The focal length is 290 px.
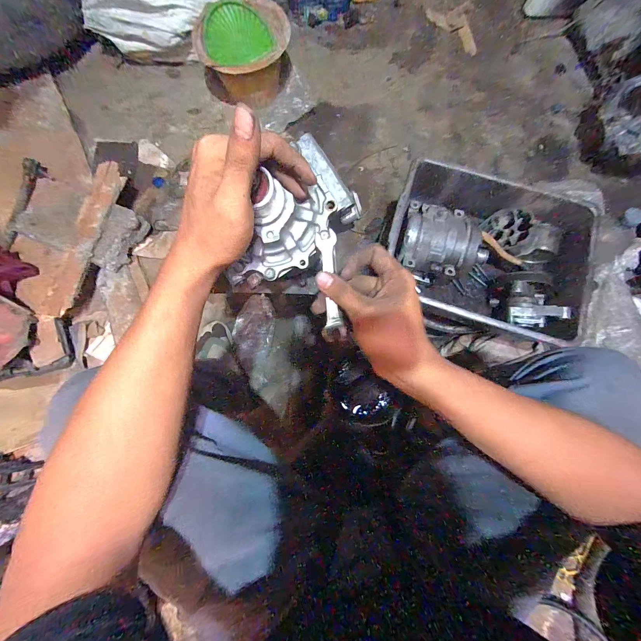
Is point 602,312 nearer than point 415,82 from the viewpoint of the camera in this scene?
Yes

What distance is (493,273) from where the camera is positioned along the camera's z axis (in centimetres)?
64.0

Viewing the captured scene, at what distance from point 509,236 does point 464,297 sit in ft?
0.528

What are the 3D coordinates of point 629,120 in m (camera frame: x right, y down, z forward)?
(0.825, -0.535, 0.774)

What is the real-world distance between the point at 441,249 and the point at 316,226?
1.191 feet

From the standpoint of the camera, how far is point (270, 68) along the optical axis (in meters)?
0.835

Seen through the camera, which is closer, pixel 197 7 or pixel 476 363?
pixel 476 363

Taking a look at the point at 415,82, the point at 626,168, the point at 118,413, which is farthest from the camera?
the point at 415,82

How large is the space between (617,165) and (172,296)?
47.93 inches

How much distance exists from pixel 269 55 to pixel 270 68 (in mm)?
30

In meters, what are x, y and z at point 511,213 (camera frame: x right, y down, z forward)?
(0.417, -0.234, 0.634)

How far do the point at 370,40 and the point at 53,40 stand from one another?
990 mm

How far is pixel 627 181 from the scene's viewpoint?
2.629ft

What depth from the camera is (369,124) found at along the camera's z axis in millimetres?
927

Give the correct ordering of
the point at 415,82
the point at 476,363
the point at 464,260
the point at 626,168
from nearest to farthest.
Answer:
the point at 464,260 < the point at 476,363 < the point at 626,168 < the point at 415,82

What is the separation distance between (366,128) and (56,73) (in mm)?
973

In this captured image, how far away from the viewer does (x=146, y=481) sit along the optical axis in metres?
0.225

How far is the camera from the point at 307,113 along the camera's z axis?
2.894ft

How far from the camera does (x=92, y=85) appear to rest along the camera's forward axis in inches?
36.49

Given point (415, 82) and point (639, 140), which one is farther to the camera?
point (415, 82)

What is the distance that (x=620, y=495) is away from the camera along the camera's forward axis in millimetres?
257

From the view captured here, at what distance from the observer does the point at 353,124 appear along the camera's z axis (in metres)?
0.914

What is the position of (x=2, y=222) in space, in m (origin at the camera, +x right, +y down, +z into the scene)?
(-0.975, -0.302, 0.889)
